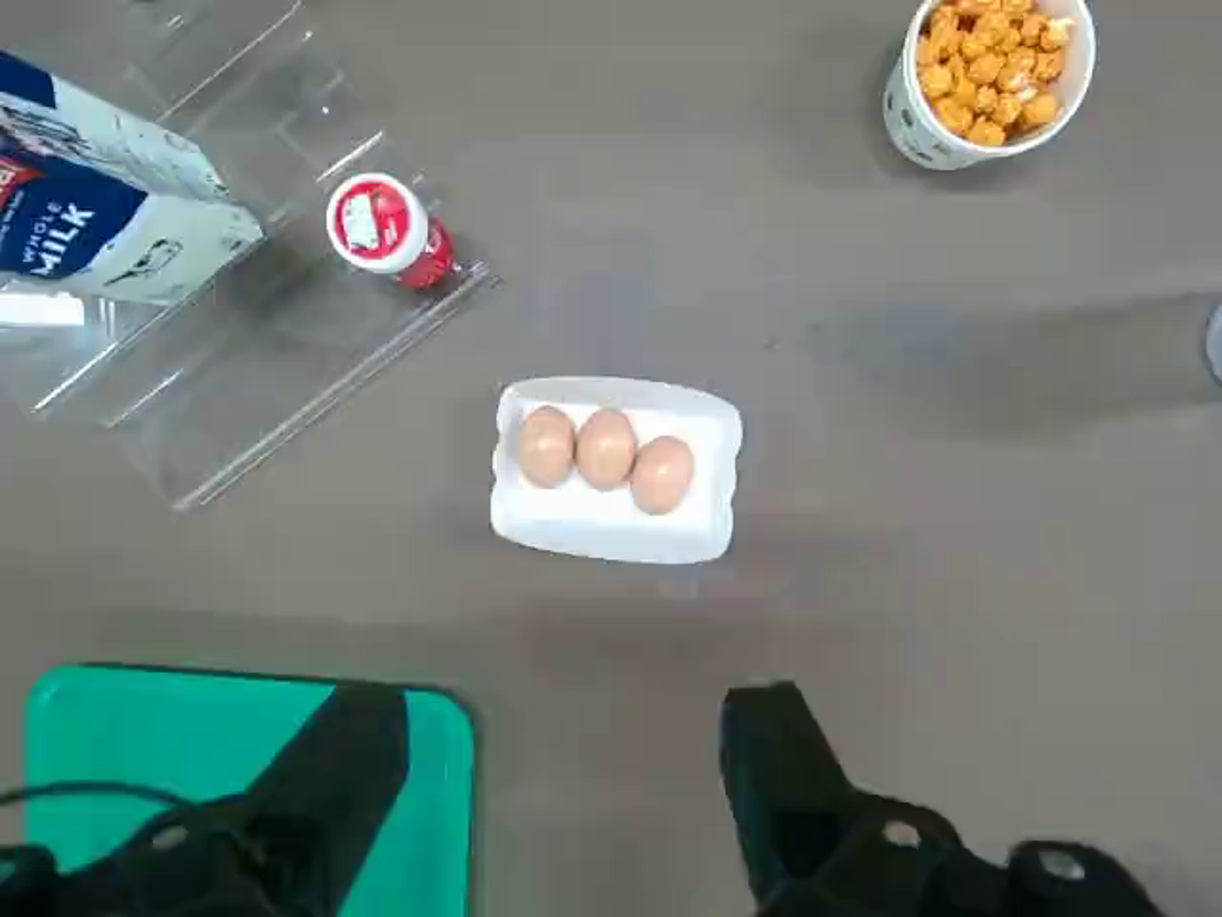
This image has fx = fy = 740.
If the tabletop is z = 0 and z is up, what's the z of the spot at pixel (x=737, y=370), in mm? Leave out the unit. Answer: 0
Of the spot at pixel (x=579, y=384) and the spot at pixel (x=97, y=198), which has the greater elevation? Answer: spot at pixel (x=97, y=198)
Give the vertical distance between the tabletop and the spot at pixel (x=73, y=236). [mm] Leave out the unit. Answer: 212
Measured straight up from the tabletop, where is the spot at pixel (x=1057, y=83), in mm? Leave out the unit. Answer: 49
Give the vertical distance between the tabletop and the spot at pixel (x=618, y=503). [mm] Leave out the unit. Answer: 17
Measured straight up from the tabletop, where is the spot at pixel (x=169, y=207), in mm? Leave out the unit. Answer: 176
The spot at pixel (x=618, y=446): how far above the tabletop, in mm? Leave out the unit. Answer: 34
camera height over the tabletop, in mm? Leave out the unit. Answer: 547
